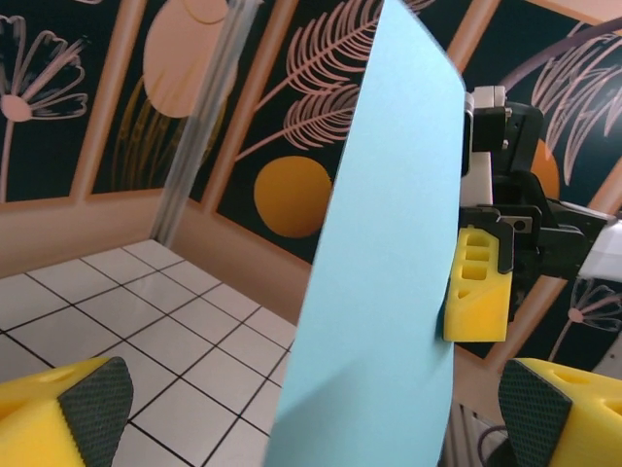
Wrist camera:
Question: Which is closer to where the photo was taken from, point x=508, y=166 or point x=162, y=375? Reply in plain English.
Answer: Point x=508, y=166 is closer.

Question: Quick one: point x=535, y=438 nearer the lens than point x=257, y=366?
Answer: Yes

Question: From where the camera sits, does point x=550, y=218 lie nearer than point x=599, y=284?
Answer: Yes

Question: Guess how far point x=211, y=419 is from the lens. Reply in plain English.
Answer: Approximately 49.4 cm.

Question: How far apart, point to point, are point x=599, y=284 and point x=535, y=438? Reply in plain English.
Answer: It comes to 76.9 cm.

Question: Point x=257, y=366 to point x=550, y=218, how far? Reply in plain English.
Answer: It's about 49.1 cm.

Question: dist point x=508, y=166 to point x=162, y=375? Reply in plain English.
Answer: That's roughly 49.0 cm.

